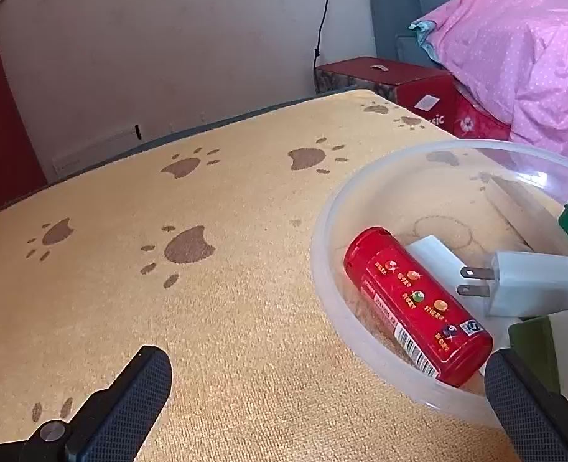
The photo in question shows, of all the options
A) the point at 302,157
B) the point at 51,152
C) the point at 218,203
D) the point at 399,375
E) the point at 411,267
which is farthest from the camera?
the point at 51,152

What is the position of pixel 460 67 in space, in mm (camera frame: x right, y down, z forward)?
(616, -594, 1182)

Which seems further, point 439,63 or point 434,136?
point 439,63

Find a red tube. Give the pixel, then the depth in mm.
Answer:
(412,306), 161 mm

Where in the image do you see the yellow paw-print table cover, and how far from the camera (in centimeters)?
[139,290], 25.0 centimeters

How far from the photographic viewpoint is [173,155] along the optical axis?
42.0 centimetres

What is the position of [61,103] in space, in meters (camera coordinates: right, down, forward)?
(-0.903, -0.508, 1.295)

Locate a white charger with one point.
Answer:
[530, 282]

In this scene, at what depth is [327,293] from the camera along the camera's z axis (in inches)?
6.96

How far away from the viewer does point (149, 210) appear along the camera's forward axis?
0.330 meters

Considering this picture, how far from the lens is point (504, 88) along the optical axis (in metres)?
1.015

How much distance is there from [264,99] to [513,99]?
0.991 meters

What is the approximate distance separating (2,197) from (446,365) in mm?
1233

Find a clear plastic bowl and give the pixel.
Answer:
(326,245)

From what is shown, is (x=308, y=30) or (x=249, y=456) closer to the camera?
(x=249, y=456)

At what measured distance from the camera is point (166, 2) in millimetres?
1246

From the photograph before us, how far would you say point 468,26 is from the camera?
3.758ft

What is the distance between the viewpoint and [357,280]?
0.648ft

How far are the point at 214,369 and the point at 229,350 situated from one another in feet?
0.047

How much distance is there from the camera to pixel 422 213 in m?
0.262

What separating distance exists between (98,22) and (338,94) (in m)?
1.232
